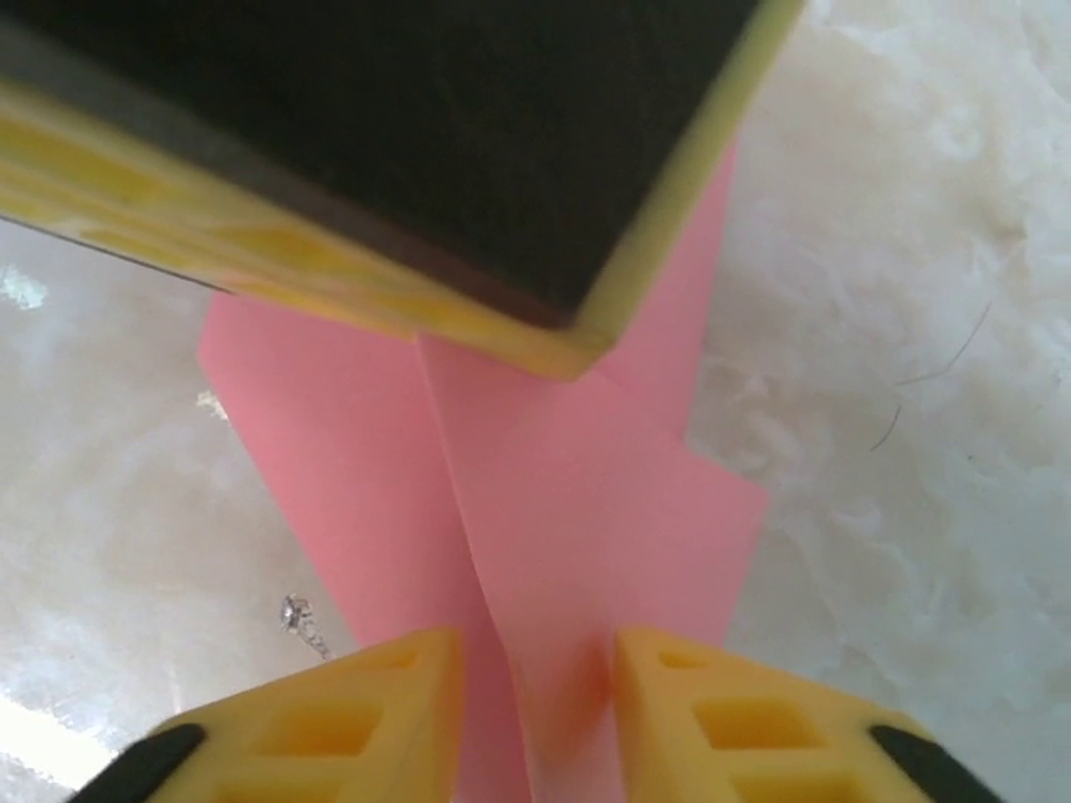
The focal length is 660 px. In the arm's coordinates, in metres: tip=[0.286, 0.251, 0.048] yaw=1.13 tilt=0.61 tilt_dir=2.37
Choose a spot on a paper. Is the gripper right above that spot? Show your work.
Paper: at (569, 502)
Spot straight below the gripper: (495, 610)
Offset right in the picture ≈ 0.015 m
Offset up in the picture ≈ 0.022 m
Picture right, in the arm's axes = (cos(yaw), sin(yaw)) = (cos(1.13), sin(1.13)) = (0.427, 0.904)
Picture up, in the arm's axes = (-sin(yaw), cos(yaw)) = (-0.904, 0.427)
Move = offset right × picture right + offset up × picture up = 0.015 × (0.427, 0.904) + 0.022 × (-0.904, 0.427) = (-0.013, 0.023) m
New position = tip + move = (0.286, 0.251) + (-0.013, 0.023) = (0.273, 0.274) m
Length of the move = √((-0.013)² + 0.023²) = 0.026 m
Lined up (within 0.02 m)? 0.026 ≥ 0.02, so no
